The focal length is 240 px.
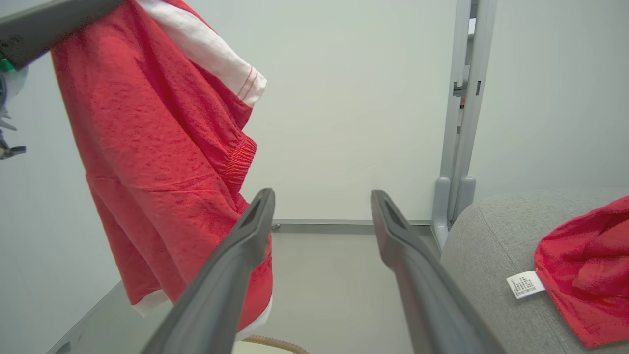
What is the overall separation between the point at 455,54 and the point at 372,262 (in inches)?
22.92

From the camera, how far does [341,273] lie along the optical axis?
0.688 meters

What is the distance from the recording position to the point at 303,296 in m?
0.637

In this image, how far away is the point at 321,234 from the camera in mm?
848

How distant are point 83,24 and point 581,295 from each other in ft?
1.491

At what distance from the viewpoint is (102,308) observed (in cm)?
67.8

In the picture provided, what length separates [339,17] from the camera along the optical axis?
1.806 feet

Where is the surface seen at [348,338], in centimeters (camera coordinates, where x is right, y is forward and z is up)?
(7.4, 52.5, -36.0)

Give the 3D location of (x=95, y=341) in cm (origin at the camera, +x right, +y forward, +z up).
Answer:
(-57.4, 58.8, -43.3)

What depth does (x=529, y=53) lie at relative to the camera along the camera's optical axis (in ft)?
1.672

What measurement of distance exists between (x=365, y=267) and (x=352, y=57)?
1.862 ft

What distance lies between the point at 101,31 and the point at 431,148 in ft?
2.213

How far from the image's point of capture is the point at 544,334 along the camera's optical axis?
21.7cm

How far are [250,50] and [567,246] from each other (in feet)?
2.284

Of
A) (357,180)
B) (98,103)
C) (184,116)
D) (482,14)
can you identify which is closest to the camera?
(98,103)

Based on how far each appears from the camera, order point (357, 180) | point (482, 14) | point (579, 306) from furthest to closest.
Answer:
point (357, 180), point (482, 14), point (579, 306)

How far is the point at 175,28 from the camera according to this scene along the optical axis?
16.5 cm

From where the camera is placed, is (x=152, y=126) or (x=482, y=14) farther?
(x=482, y=14)

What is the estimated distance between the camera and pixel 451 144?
634 mm

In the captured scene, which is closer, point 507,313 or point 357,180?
point 507,313

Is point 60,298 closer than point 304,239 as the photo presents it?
Yes

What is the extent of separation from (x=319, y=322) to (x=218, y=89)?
56.8cm

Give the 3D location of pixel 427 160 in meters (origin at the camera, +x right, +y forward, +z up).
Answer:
(0.311, 0.663, 0.042)
